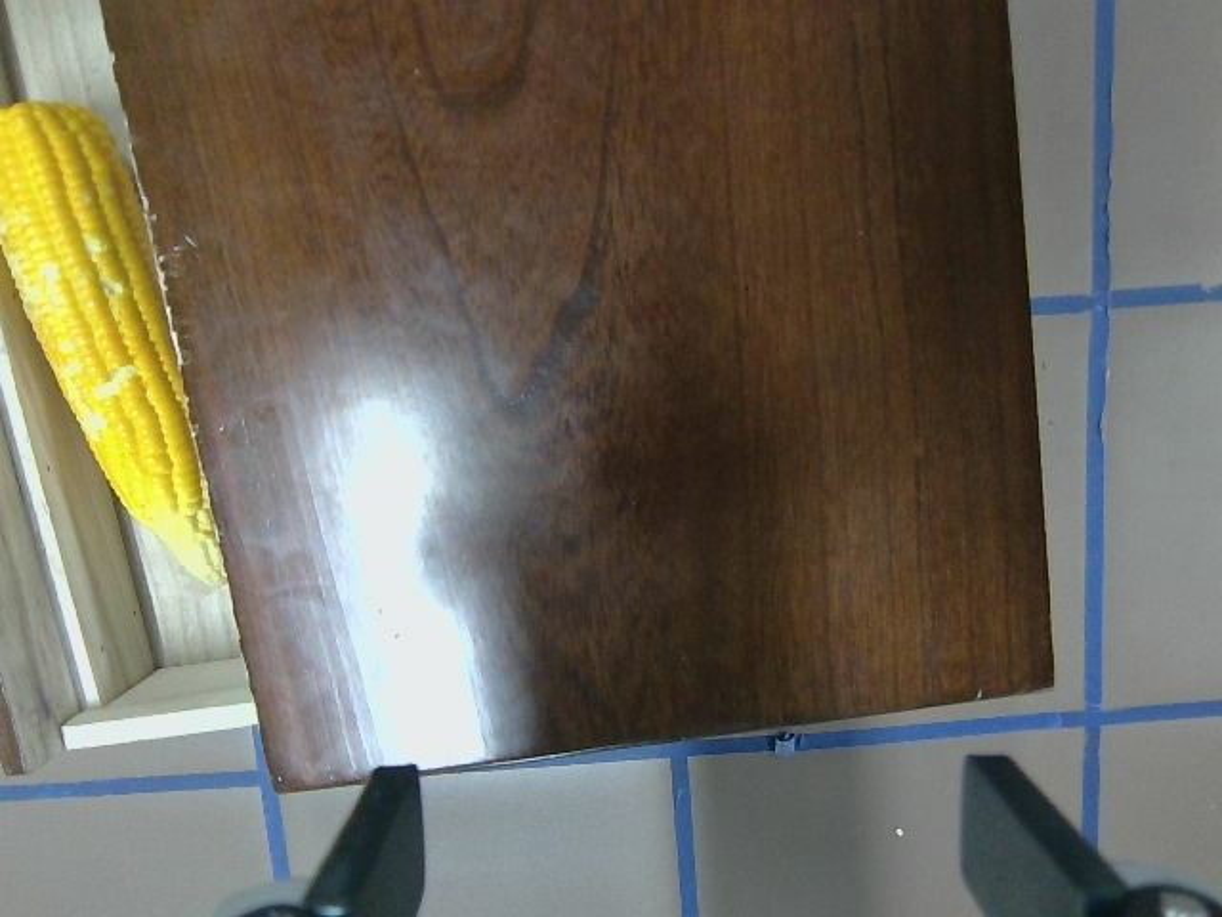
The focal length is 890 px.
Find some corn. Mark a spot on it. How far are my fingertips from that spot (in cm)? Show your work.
Where the fingertips would meet: at (684, 779), depth ≈ 16.0 cm
Corn: at (73, 237), depth ≈ 30.1 cm
Forward = object depth - fingertip depth = 30.1 - 16.0 = 14.1 cm
Right of the fingertips ≈ -19.8 cm
Down from the fingertips ≈ -13.4 cm
Straight-line distance = √(forward² + right² + down²) = √(14.1² + (-19.8)² + (-13.4)²) = 27.8 cm
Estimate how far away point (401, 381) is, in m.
0.27
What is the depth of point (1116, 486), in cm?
49.2
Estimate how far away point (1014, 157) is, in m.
0.26
